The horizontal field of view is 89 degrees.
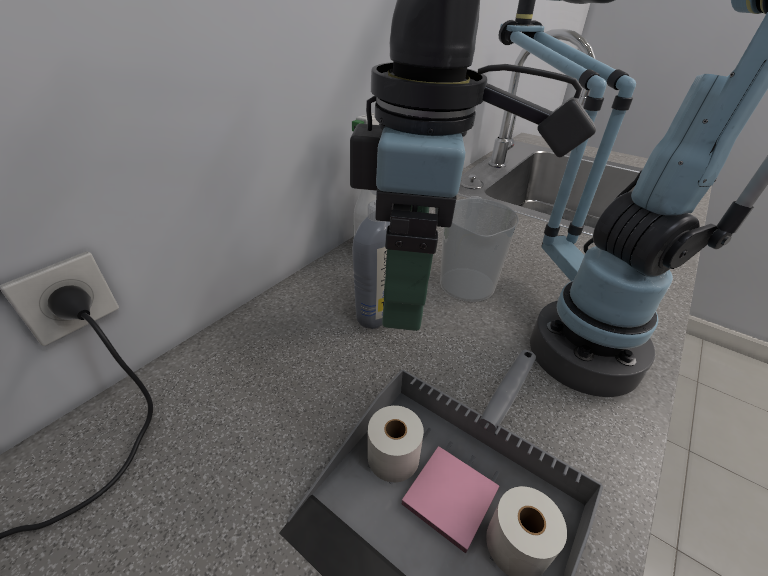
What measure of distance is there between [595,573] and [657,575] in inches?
44.55

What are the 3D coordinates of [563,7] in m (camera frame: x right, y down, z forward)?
(0.622, -0.972, 1.353)

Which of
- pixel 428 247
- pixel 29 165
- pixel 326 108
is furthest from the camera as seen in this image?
pixel 326 108

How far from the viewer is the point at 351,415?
0.501m

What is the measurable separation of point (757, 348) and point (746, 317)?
16.3 cm

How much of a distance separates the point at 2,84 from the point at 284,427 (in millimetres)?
433

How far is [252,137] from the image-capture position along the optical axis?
559mm

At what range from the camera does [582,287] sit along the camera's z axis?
1.659 ft

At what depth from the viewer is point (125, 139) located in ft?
1.415

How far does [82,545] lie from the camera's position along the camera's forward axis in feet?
1.246

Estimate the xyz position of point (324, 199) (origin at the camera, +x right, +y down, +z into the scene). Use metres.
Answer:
(-0.112, -0.166, 0.734)

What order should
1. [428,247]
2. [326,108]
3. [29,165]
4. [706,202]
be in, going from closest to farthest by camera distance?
[428,247]
[29,165]
[326,108]
[706,202]

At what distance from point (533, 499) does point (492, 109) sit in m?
1.135

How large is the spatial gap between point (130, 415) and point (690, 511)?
65.05 inches

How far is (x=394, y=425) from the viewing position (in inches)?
17.11

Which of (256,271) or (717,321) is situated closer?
(256,271)

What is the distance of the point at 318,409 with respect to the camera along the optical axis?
507 mm

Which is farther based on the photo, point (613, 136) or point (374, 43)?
point (374, 43)

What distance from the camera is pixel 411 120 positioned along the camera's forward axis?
22.4 centimetres

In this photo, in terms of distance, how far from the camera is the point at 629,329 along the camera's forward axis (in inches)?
19.43

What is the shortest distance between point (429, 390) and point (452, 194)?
31.3cm

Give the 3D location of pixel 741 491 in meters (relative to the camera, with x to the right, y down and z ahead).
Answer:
(1.229, 0.700, 1.342)

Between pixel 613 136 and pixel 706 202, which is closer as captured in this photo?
pixel 613 136
